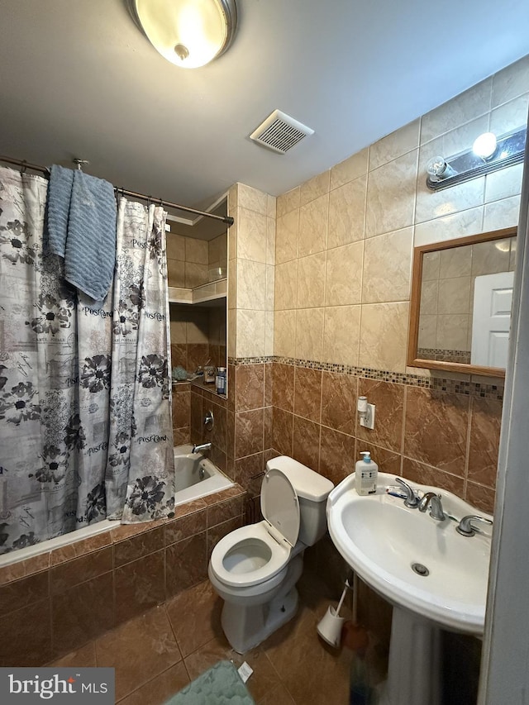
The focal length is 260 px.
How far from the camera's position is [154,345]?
149 centimetres

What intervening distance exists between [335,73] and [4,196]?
1.40 metres

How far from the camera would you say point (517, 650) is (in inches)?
11.3

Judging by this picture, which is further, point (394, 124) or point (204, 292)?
point (204, 292)

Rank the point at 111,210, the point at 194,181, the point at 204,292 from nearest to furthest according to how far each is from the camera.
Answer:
the point at 111,210 → the point at 194,181 → the point at 204,292

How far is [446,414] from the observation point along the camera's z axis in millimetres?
1017

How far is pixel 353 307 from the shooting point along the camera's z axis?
133cm

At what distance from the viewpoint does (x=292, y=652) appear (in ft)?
4.02

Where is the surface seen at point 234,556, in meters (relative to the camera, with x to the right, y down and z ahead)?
(-0.16, 1.11, 1.43)

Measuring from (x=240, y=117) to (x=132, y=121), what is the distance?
0.46 m

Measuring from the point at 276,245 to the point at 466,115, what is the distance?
1.06 meters

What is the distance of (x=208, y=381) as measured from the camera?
218 cm

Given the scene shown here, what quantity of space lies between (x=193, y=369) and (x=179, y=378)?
0.17m

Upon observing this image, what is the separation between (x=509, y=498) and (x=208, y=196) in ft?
6.67

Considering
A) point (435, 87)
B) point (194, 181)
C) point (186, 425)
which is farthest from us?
point (186, 425)

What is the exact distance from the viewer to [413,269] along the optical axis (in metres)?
1.07

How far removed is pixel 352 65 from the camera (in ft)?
2.94

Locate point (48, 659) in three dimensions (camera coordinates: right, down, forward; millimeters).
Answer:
(-959, 1361, 1173)

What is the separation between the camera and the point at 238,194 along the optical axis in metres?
1.62

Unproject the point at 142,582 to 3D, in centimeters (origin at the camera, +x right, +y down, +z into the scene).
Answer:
(-63, 119, 137)

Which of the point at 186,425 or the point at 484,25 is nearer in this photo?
the point at 484,25

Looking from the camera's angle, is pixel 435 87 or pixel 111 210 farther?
pixel 111 210

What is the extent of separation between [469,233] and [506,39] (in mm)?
540
